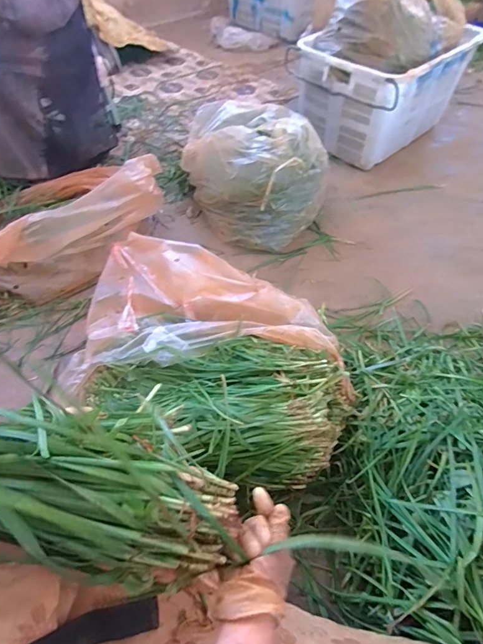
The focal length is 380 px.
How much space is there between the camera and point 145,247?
1.060 metres

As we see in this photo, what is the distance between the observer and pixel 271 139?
1.088 m

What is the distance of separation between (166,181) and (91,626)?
132.6cm

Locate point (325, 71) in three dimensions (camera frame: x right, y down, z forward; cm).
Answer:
(28.1, -84.1, 132.5)

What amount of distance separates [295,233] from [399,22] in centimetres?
73.6

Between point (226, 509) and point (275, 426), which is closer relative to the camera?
point (226, 509)

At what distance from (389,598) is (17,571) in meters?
0.591

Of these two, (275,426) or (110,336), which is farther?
(110,336)

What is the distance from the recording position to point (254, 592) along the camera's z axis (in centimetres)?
33.8

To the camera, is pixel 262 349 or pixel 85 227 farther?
pixel 85 227

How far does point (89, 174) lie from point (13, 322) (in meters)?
0.555

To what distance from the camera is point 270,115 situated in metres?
1.187

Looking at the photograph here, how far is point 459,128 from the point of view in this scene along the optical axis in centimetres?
159.9

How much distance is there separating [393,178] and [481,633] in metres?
1.330

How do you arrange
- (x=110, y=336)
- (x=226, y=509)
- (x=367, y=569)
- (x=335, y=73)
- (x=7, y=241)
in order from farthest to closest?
(x=335, y=73)
(x=7, y=241)
(x=110, y=336)
(x=367, y=569)
(x=226, y=509)

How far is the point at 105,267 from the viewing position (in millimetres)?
1092

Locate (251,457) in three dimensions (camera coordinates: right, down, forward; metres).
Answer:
(0.018, 0.253, 0.699)

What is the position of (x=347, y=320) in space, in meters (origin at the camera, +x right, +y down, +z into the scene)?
(0.294, -0.002, 1.064)

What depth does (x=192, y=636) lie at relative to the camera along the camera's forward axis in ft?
1.393

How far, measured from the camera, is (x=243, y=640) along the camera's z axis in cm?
31.4

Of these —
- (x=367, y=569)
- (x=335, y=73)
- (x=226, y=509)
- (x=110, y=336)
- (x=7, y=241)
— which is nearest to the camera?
(x=226, y=509)

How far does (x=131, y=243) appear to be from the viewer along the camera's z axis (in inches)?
42.61

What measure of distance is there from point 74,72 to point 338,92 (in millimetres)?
873
